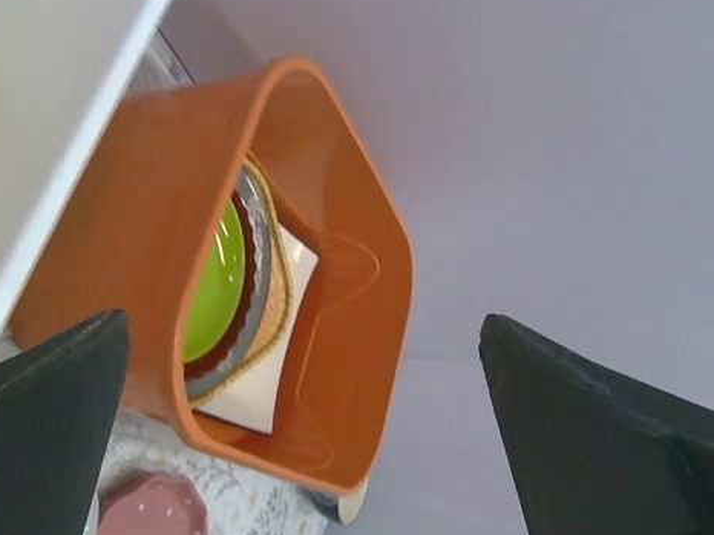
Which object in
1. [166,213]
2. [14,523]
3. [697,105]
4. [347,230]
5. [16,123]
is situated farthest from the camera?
[347,230]

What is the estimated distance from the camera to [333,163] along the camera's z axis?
0.546 metres

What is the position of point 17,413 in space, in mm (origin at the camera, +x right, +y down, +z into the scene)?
(-53, 23, 91)

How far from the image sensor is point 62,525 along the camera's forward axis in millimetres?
108

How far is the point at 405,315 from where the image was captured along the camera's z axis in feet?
2.210

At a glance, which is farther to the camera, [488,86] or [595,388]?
[488,86]

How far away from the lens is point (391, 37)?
1.520ft

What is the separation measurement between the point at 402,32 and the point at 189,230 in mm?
236

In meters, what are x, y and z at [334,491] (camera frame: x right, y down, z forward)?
(-0.020, 0.198, 0.535)

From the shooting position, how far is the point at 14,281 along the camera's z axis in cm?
22.7

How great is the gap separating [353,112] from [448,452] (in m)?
0.649

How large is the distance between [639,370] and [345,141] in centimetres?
59.8

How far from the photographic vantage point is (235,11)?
481 millimetres

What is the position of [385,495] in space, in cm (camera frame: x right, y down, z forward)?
(4.5, 37.2, 99.3)

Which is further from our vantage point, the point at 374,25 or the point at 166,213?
the point at 374,25

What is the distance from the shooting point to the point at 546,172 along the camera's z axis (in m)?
0.555

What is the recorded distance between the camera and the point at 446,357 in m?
1.069

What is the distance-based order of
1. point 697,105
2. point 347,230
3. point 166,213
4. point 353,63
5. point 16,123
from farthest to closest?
1. point 347,230
2. point 353,63
3. point 697,105
4. point 166,213
5. point 16,123

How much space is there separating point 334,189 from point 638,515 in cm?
52.5

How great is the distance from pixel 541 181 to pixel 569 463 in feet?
1.629

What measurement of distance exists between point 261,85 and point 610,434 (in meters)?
0.327

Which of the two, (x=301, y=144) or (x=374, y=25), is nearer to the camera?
(x=374, y=25)

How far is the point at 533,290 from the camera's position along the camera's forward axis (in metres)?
0.756
